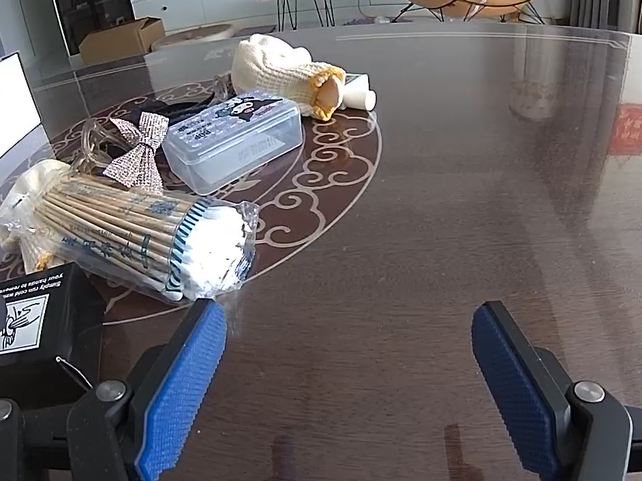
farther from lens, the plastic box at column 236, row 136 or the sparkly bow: the plastic box
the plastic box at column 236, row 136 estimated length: 3.8 inches
